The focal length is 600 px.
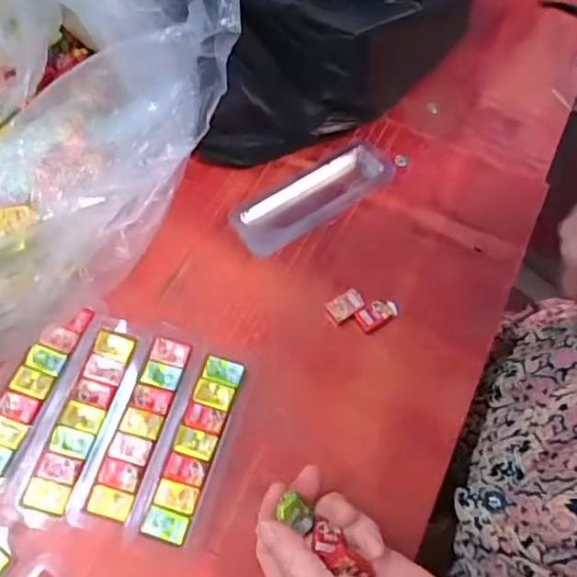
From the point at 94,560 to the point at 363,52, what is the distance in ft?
1.195

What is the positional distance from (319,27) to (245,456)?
28.4cm

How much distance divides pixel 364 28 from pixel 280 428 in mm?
267

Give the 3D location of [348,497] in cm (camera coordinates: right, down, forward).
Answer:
(3.9, 13.4, 38.3)

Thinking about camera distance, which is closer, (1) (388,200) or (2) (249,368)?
(2) (249,368)

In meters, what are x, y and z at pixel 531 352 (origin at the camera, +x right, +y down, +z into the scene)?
(0.194, 0.051, 0.474)

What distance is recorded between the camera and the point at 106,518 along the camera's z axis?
36.4 centimetres

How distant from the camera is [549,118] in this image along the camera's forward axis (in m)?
0.533

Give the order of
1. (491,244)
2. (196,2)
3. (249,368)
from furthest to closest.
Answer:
(491,244) → (249,368) → (196,2)

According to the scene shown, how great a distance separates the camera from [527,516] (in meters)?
0.391

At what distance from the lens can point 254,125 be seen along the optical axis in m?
0.461

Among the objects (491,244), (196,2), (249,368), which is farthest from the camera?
(491,244)

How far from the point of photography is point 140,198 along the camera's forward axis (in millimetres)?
399

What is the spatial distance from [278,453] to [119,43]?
0.284m

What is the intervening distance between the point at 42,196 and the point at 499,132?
1.244ft

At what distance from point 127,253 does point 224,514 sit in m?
0.186

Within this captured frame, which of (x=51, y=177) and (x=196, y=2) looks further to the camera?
(x=51, y=177)

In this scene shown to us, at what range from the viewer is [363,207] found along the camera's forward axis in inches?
18.83

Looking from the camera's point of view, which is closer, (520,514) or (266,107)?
(520,514)

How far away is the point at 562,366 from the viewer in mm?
440

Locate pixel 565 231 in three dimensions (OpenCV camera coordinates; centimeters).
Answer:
(20.0, -4.2, 43.1)

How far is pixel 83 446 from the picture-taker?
38.2 cm

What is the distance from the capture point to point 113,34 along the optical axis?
1.237 ft
